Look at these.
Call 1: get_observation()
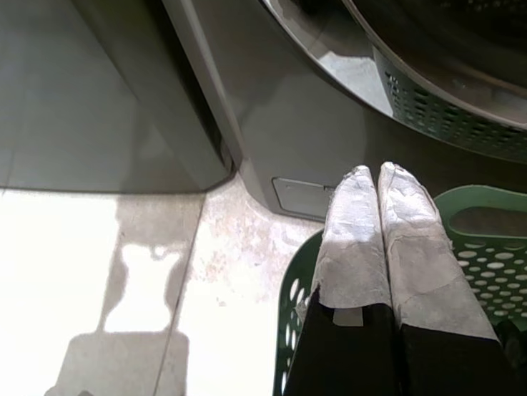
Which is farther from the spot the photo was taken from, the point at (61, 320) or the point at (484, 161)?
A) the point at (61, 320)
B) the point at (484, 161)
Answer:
A
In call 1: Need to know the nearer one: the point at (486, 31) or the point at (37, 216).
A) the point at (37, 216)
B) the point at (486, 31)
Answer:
B
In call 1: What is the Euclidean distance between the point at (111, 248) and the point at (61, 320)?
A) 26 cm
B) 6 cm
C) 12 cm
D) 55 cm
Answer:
C
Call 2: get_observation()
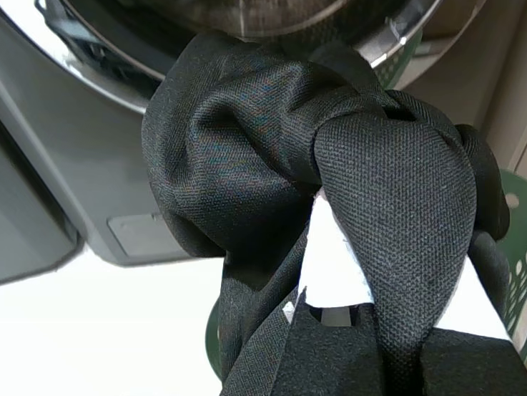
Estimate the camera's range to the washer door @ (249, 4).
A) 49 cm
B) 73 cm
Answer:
A
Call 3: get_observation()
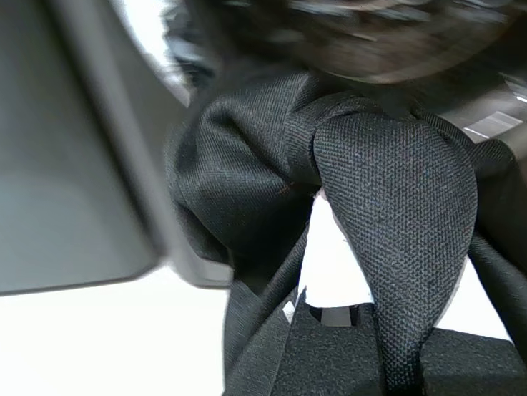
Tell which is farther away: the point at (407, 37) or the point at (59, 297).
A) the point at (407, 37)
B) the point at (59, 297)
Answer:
B
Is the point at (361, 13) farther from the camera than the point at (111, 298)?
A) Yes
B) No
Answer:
B
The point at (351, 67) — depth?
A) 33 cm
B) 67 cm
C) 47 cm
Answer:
C
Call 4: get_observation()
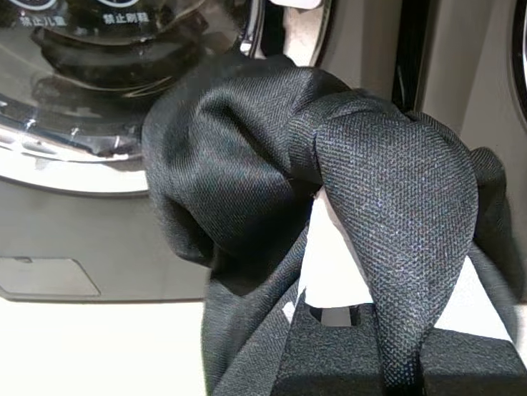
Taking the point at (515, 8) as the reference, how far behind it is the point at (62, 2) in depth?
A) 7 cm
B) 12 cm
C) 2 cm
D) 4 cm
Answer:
A
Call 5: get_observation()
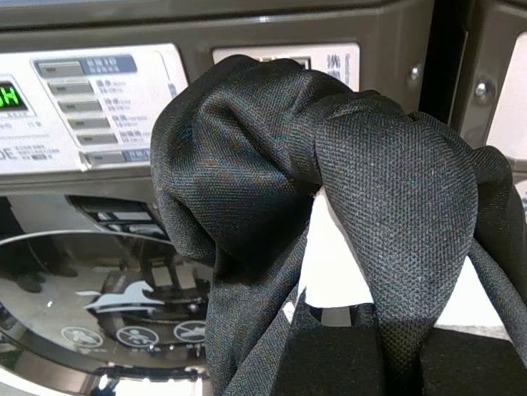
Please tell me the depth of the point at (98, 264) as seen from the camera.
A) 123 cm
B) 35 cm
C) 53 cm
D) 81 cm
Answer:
C
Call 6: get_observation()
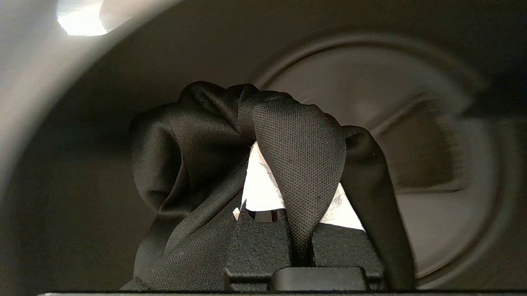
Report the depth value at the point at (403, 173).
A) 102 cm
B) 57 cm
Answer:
B
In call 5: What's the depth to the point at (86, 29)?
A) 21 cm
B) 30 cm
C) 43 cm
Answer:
B
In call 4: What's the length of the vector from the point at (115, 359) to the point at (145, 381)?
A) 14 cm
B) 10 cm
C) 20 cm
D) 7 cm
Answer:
D
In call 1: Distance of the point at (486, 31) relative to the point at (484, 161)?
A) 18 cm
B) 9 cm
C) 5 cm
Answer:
A
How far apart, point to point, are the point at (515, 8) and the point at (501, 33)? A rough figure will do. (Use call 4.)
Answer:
3 cm
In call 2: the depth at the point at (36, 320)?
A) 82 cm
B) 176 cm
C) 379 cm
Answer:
A
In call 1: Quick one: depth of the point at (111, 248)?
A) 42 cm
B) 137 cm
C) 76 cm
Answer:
C
